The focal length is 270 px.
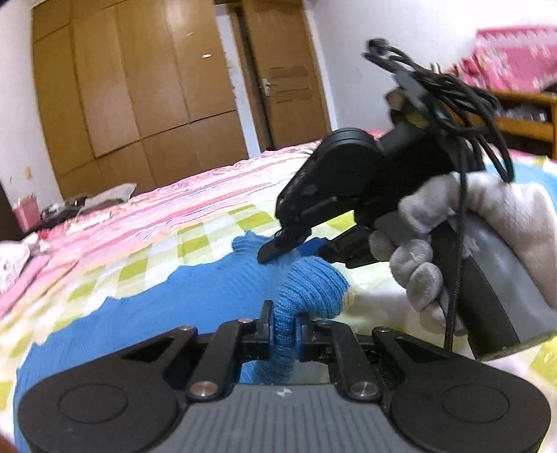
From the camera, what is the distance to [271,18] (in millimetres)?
2311

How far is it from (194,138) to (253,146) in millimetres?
641

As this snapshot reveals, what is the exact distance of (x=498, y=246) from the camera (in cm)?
10.9

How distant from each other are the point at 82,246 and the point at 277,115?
92.02 inches

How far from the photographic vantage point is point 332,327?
0.323 feet

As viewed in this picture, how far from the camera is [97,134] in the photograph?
1.746 m

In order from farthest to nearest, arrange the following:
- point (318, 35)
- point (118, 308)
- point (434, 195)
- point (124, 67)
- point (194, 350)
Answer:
1. point (318, 35)
2. point (124, 67)
3. point (118, 308)
4. point (434, 195)
5. point (194, 350)

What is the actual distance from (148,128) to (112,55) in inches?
29.72

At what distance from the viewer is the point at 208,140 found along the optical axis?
2.134 m

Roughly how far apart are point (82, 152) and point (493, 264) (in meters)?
2.436

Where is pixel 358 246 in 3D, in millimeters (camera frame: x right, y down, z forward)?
(67, 17, 224)

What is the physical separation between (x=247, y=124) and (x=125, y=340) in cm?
257.8

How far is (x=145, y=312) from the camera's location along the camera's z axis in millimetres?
273

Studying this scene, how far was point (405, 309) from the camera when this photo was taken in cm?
21.5

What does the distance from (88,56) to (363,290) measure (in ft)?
8.257

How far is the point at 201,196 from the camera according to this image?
779 mm

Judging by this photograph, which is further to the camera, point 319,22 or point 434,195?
point 319,22

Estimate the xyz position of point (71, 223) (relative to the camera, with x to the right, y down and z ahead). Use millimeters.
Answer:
(-946, -31, 985)

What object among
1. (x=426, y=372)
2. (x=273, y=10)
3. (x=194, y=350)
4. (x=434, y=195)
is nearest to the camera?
(x=426, y=372)

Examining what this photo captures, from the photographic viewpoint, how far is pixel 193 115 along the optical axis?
2.024 meters

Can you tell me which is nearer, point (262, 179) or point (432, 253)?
point (432, 253)

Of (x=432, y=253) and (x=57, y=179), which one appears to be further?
(x=57, y=179)

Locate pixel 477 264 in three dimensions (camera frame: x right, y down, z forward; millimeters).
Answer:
(101, 17, 111)
